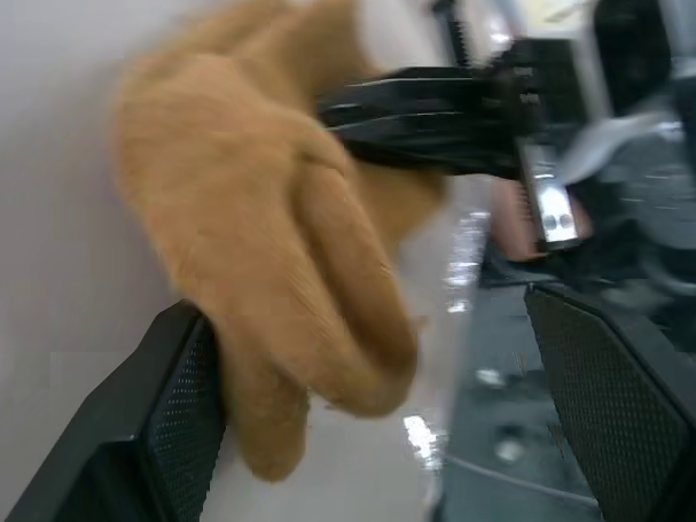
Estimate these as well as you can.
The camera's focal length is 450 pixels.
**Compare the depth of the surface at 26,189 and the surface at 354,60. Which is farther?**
The surface at 354,60

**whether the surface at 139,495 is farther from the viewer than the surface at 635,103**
No

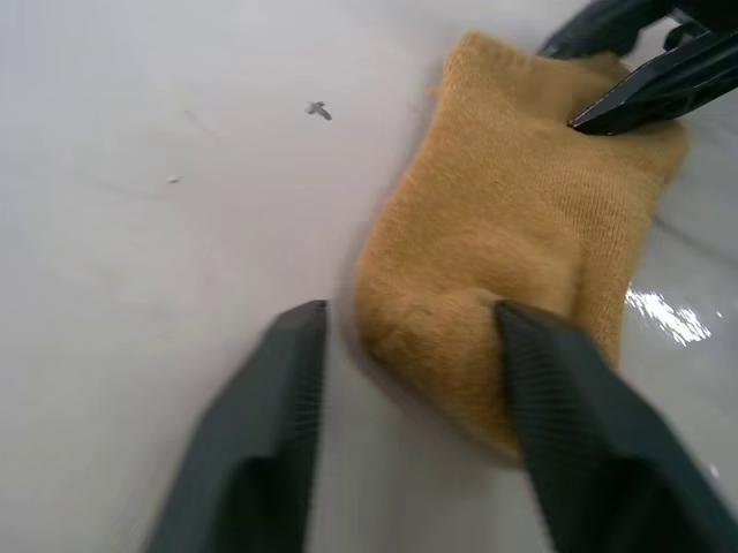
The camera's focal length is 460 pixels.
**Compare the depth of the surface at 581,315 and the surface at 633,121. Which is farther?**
The surface at 633,121

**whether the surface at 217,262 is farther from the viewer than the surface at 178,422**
Yes

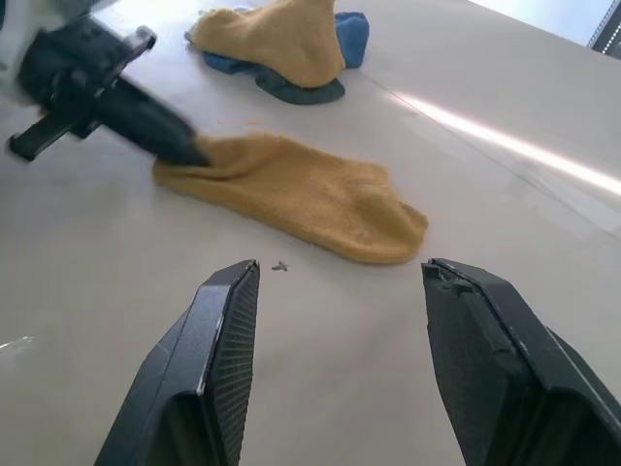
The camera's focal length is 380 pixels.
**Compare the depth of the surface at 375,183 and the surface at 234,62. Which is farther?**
The surface at 234,62

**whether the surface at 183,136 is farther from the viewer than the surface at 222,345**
Yes

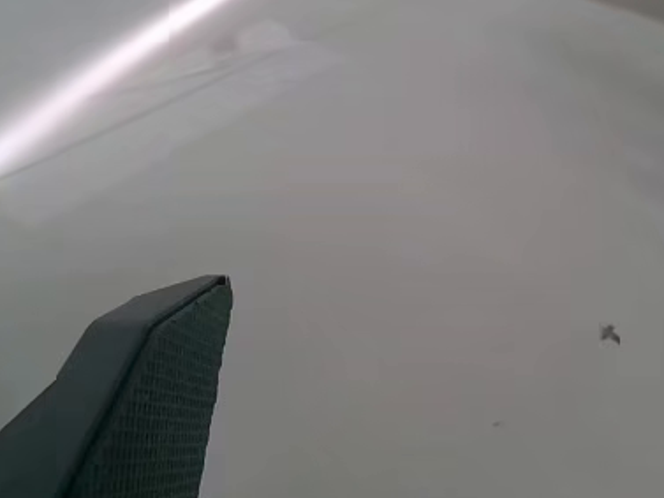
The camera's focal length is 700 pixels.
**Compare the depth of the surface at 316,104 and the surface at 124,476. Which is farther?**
The surface at 316,104

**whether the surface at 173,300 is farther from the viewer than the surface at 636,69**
No

